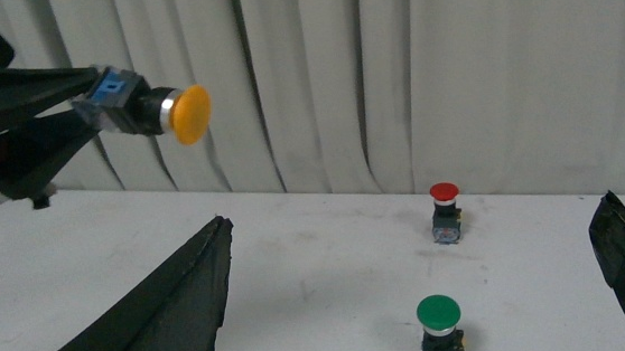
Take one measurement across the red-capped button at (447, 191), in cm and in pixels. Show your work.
Real span ≈ 3.6 cm
Opposite edges: (430, 191), (458, 191)
Span in pixels = 458 − 430 = 28 px
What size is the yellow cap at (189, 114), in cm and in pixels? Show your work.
Real span ≈ 3.4 cm
Opposite edges: (189, 87), (189, 144)
Span in pixels = 144 − 87 = 57 px
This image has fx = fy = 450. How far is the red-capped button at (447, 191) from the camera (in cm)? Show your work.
Depth = focal length × real span / span in pixels = 450 × 3.6 / 28 = 57.9 cm
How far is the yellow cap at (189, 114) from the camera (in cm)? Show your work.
Depth = focal length × real span / span in pixels = 450 × 3.4 / 57 = 26.8 cm
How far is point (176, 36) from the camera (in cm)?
68.8
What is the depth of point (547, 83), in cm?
58.8
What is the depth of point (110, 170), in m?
0.858
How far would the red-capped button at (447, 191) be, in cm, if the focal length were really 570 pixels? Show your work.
Depth = focal length × real span / span in pixels = 570 × 3.6 / 28 = 73.3 cm
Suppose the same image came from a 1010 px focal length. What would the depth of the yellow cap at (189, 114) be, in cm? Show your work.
Depth = focal length × real span / span in pixels = 1010 × 3.4 / 57 = 60.2 cm
